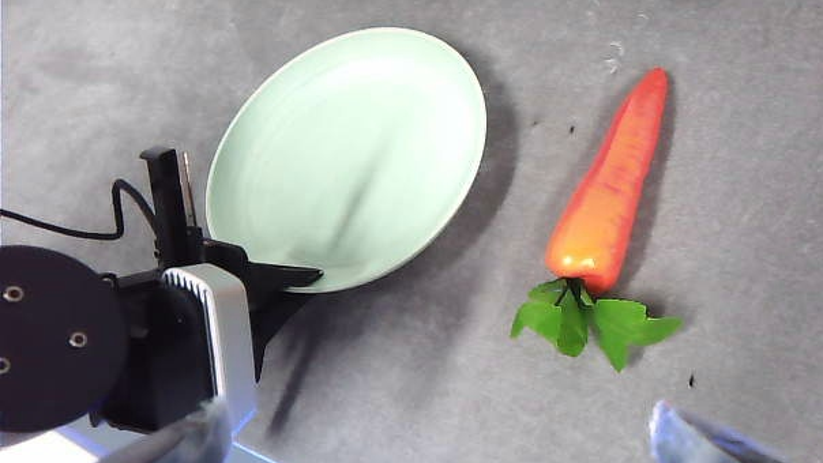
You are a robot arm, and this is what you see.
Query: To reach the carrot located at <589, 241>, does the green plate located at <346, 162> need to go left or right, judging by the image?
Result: right
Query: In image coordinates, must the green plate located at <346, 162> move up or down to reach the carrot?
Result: down
